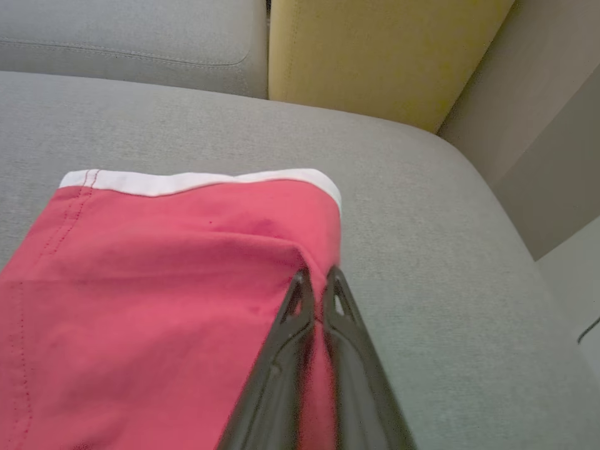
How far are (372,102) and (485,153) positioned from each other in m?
0.208

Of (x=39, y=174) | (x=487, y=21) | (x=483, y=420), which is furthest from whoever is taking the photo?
(x=487, y=21)

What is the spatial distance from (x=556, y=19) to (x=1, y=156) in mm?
627

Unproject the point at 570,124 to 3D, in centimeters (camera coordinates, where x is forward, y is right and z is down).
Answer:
(36.8, 33.5, -12.5)

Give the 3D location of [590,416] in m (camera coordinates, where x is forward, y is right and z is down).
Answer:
(0.214, 0.232, 0.152)

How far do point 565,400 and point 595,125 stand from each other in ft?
1.035

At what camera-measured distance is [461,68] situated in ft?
1.453

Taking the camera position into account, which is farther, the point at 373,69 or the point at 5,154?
the point at 373,69

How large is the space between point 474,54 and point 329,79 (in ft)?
0.668

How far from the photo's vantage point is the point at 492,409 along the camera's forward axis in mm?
194

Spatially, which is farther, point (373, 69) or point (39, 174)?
point (373, 69)

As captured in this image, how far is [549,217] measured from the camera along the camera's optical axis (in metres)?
0.458

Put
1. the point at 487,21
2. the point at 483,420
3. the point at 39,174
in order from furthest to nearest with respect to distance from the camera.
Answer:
the point at 487,21
the point at 39,174
the point at 483,420

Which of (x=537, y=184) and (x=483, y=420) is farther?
(x=537, y=184)

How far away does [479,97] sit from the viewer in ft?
1.675

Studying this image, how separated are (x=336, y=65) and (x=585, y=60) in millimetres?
304

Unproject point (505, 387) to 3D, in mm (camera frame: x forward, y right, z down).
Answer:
(198, 144, 114)

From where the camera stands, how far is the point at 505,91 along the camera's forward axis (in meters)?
0.465

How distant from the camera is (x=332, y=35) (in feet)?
1.393

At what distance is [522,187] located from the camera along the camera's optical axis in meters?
0.435

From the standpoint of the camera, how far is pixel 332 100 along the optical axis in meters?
0.482

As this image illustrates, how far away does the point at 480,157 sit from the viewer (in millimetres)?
515

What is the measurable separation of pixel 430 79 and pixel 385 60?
0.247 ft
